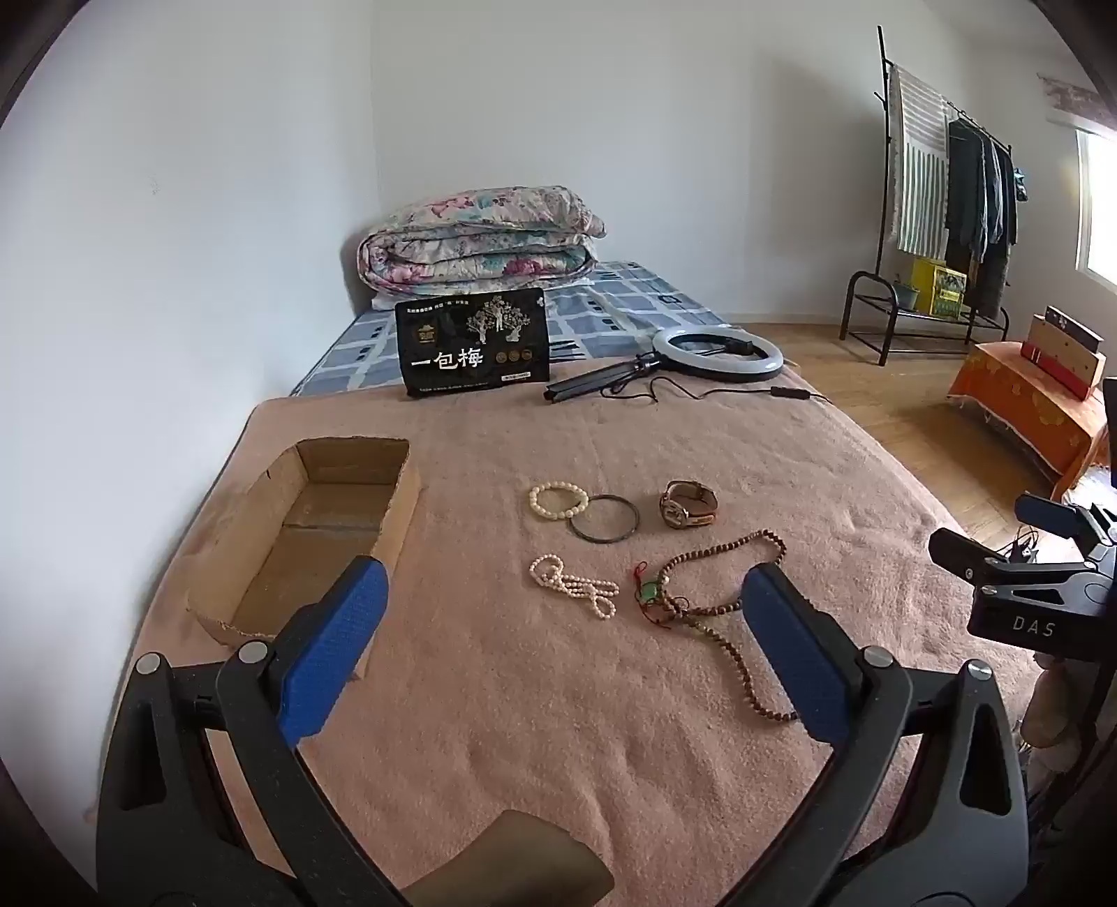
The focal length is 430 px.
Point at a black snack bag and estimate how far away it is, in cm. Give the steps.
Pixel: (479, 341)
Endpoints: (399, 349), (547, 334)
Span in pixels = √((547 − 399)² + (349 − 334)²) = 149 px
Actual span ≈ 23.5 cm
Distance from the camera = focal length × actual span / span in pixels = 430 × 23.5 / 149 = 67.8 cm
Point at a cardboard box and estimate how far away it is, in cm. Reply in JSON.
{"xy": [331, 501], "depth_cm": 44.9}
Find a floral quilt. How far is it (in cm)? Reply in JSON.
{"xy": [479, 241], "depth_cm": 116.4}
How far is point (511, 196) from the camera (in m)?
1.12
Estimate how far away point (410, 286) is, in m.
1.17
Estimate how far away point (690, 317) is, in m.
1.03
